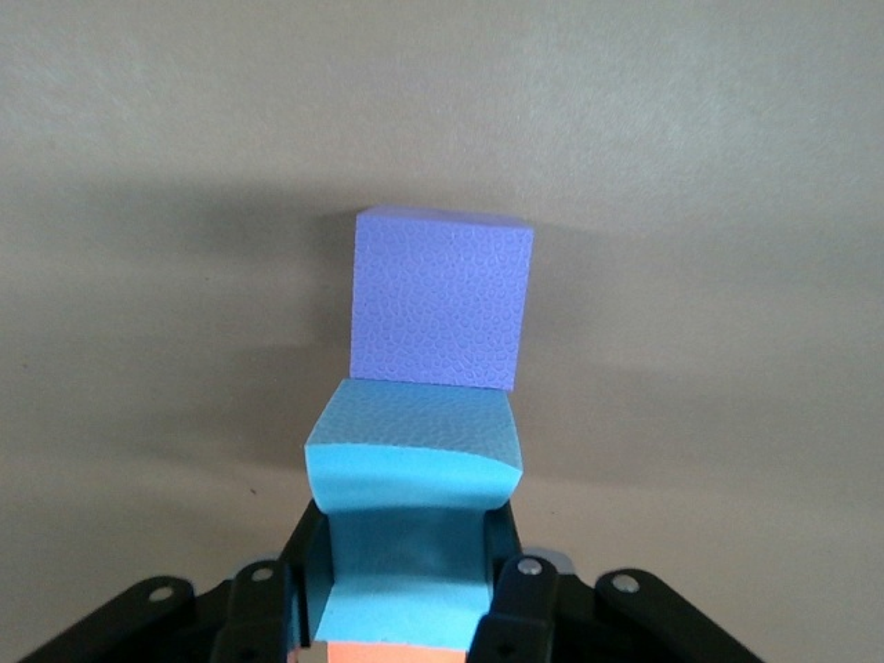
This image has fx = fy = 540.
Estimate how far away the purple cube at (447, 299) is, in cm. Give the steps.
Actual size ~ 5.8 cm
Opposite edges: (352, 291), (523, 306)
Apparent size = sqrt((523 - 352)**2 + (306 - 291)**2) = 172 px
Depth = focal length * actual size / apparent size = 540 * 5.8 / 172 = 18.2 cm
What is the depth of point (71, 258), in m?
0.236
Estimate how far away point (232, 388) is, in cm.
25.4
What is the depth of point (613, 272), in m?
0.235
